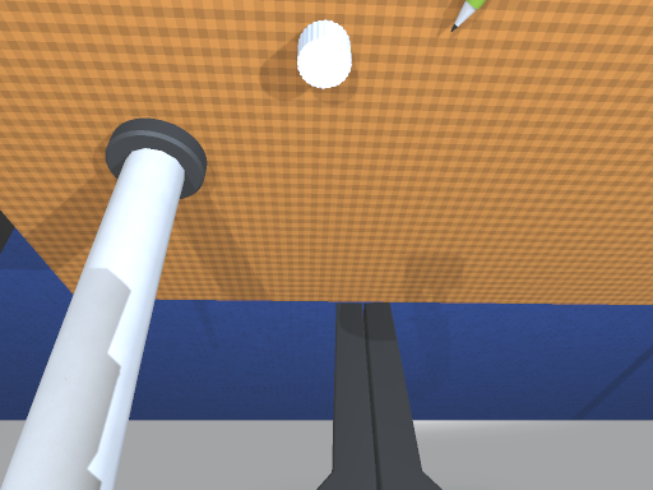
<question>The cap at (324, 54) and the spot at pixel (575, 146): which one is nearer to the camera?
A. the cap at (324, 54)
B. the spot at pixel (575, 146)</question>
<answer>A.</answer>
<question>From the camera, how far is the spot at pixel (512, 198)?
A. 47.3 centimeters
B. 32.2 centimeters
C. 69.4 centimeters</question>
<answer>A.</answer>
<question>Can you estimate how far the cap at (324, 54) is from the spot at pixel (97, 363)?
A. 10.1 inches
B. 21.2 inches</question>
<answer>A.</answer>
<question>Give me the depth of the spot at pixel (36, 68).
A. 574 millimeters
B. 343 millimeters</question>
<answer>B.</answer>
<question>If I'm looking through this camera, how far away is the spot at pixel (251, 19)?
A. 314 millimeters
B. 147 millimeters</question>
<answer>A.</answer>
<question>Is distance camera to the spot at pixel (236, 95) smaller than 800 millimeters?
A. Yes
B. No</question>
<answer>A.</answer>
